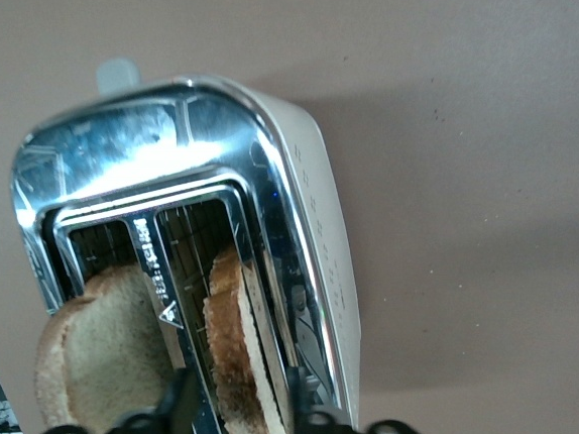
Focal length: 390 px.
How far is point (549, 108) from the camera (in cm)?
28.5
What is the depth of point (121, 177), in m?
0.176
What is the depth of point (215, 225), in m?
0.203
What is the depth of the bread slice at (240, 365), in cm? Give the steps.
True size ≈ 2.2 cm
Endpoints: (213, 373), (263, 359)
Size in the image = √((263 − 213)² + (373 − 359)²) = 52 px
Distance = focal length × true size / size in the image = 390 × 2.2 / 52 = 16.5 cm
